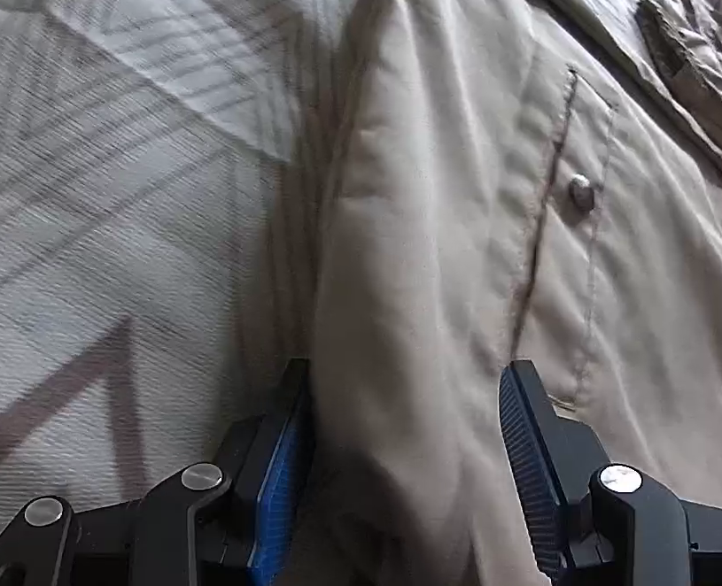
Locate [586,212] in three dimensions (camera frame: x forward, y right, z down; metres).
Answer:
(0.187, 0.083, -0.029)

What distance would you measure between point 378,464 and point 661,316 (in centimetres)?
15.2

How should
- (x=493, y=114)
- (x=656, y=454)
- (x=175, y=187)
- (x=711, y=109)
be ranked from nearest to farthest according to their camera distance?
(x=175, y=187) → (x=656, y=454) → (x=493, y=114) → (x=711, y=109)

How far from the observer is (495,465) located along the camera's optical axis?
12.6 cm

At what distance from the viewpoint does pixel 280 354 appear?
11.8 centimetres

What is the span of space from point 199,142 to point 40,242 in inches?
1.82

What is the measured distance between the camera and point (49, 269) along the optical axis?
0.308 feet

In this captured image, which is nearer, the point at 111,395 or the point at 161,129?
the point at 111,395

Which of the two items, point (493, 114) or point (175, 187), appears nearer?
point (175, 187)

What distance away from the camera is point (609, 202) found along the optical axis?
199 millimetres

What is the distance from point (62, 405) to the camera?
3.46 inches

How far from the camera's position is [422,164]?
0.13 metres

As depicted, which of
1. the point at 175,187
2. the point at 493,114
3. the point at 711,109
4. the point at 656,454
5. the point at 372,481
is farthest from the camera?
the point at 711,109

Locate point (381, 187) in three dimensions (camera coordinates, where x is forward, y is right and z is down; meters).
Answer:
(0.122, 0.005, -0.024)

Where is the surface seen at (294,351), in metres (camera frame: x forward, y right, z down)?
(0.120, -0.015, 0.013)

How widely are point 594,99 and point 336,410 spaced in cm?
20.1

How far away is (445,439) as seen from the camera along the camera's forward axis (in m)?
0.10

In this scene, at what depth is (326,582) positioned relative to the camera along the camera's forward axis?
0.340 feet

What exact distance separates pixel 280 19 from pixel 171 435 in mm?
122

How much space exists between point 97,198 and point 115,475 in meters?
0.06

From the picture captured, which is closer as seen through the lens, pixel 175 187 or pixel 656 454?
pixel 175 187

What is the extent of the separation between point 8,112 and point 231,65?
0.06 metres

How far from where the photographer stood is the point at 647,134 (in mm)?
245
